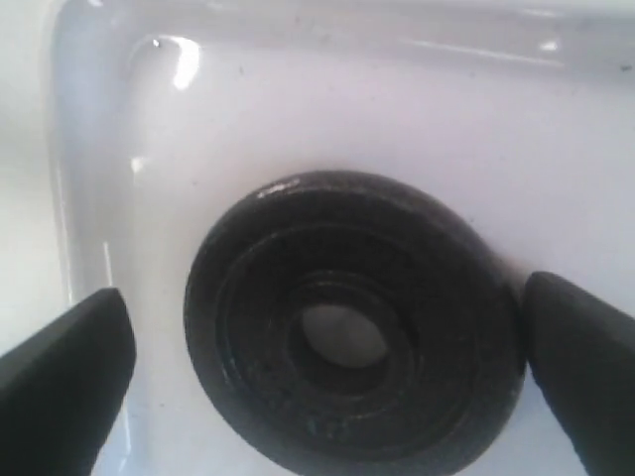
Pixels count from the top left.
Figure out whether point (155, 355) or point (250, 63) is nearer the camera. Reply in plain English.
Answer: Between point (250, 63) and point (155, 355), the one closer to the camera is point (250, 63).
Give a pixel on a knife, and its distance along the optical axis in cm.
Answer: I can't tell, because I don't see any knife.
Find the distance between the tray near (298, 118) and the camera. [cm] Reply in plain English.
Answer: Along the camera's viewing axis, the tray near (298, 118) is 12.5 centimeters out.
